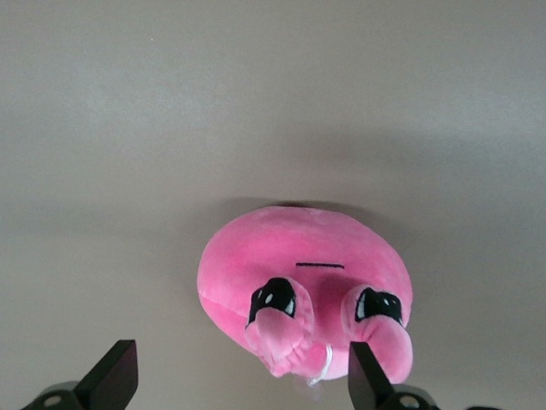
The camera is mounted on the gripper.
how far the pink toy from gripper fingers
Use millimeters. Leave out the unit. 103
